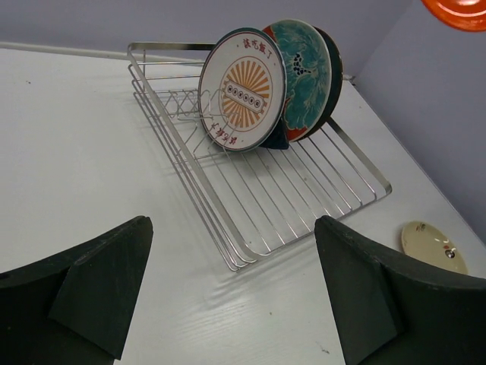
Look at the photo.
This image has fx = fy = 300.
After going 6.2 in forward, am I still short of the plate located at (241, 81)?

Yes

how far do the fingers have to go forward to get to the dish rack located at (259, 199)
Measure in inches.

Approx. 9.0 in

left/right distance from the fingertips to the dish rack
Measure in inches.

1.2 in to the right

